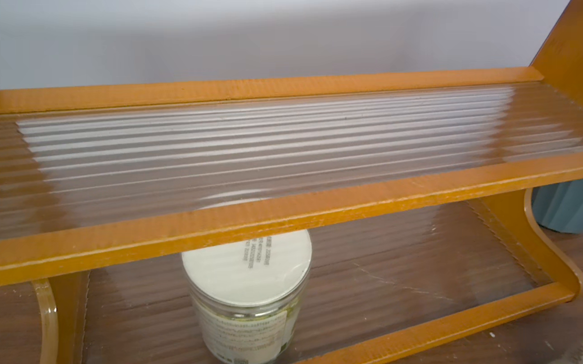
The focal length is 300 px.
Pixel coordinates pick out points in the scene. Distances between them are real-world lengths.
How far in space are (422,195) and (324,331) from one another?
0.16 m

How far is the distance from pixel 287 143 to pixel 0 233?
6.29 inches

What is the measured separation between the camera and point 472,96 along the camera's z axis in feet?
0.98

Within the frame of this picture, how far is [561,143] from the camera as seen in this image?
25.5cm

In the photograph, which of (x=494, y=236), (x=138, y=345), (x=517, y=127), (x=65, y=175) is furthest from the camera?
(x=494, y=236)

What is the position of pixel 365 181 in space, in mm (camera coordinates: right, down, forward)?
(47, 1, 198)

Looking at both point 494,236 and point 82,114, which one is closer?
point 82,114

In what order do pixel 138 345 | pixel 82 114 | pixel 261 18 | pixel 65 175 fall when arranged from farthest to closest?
pixel 261 18
pixel 138 345
pixel 82 114
pixel 65 175

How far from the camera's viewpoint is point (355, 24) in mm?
448

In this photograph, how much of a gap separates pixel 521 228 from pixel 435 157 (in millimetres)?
233

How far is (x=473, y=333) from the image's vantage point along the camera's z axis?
288 millimetres

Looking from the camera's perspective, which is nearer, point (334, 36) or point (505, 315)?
point (505, 315)

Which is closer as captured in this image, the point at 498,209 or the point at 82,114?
the point at 82,114

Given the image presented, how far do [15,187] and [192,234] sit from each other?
0.332 feet

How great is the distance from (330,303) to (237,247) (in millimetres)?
140

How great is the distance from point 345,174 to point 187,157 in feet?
0.33

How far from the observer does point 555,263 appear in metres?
0.33

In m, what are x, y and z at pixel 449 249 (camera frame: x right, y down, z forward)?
(0.186, 0.076, 0.351)

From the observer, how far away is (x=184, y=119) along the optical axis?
22.4 centimetres

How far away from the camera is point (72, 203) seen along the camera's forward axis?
0.16 m

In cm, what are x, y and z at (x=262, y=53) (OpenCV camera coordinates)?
(-4.0, -16.1, 44.8)

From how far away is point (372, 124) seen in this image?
246 millimetres

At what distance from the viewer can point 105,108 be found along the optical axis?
0.22 meters
